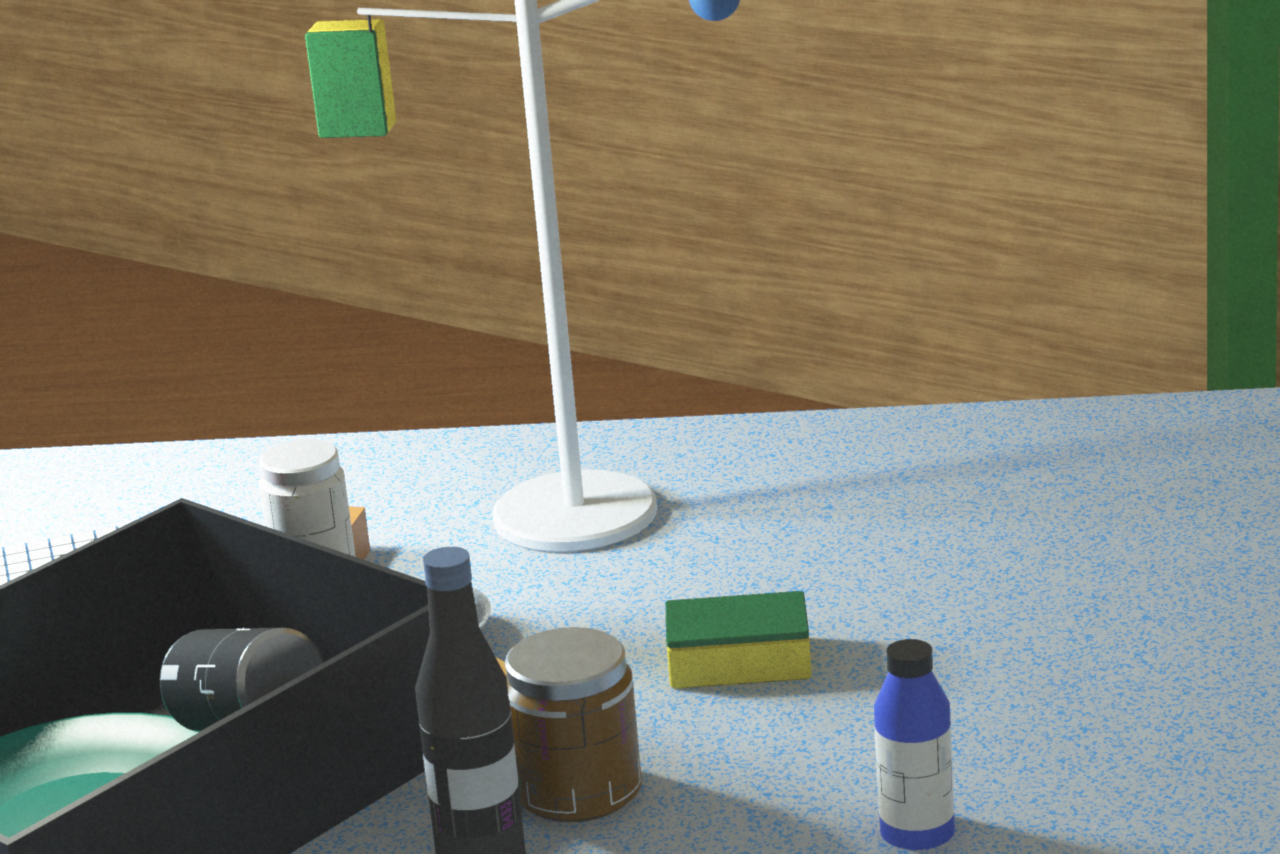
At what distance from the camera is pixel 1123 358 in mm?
4325

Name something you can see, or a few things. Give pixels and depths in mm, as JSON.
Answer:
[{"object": "bottle", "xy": [913, 751], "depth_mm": 1889}, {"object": "sponge", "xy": [737, 639], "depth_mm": 2129}]

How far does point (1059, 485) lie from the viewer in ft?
7.924

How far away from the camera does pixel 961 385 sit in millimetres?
4522

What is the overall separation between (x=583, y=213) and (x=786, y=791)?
292.6 centimetres

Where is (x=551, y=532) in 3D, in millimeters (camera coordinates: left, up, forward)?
(72, -86, 2376)

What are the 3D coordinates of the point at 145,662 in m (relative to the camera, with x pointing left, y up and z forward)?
(0.382, -0.182, 2.239)

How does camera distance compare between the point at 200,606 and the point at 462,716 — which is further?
the point at 200,606

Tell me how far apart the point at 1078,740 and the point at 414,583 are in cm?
48.3

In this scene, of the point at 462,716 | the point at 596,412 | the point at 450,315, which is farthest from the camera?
the point at 450,315

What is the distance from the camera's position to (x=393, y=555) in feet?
7.847

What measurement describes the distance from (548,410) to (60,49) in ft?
4.520

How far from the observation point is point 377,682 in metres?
2.007

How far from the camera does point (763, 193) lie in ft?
15.135

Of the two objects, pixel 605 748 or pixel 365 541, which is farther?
pixel 365 541

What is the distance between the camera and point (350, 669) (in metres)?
1.984

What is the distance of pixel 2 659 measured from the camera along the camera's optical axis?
2.130 meters

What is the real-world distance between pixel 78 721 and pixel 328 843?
248mm
